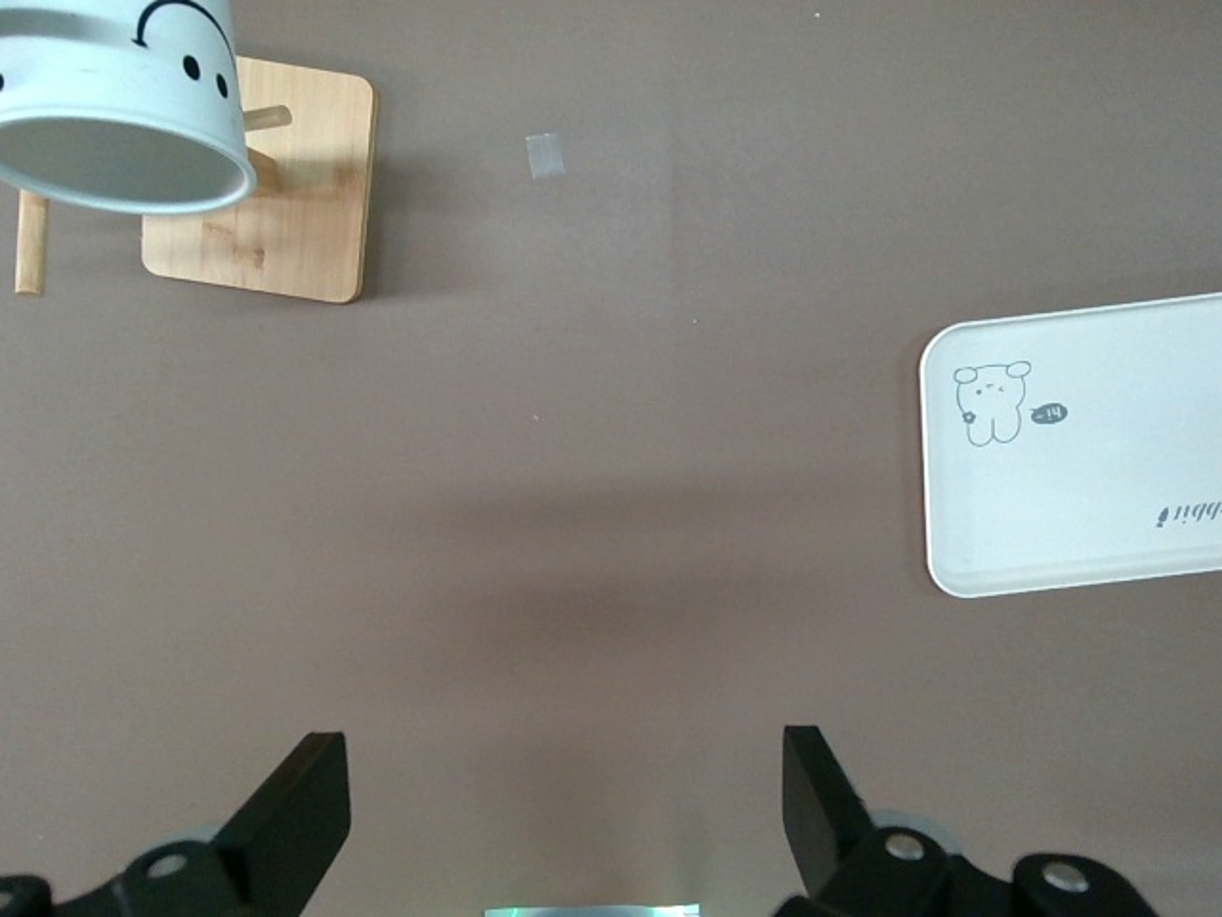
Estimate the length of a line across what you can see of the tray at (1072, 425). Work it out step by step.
Physical size ~ 21.9 cm
Edge pixels: (1061, 313), (1091, 583)
Apparent size = sqrt((1091 - 1061)**2 + (583 - 313)**2) = 272 px
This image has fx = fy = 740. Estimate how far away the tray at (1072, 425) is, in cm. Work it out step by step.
Depth = focal length * physical size / apparent size = 740 * 21.9 / 272 = 59.6 cm
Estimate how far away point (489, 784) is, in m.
0.631
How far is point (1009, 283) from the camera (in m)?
0.555
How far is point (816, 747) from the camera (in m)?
0.137
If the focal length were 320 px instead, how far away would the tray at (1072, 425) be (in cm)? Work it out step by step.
Depth = focal length * physical size / apparent size = 320 * 21.9 / 272 = 25.8 cm
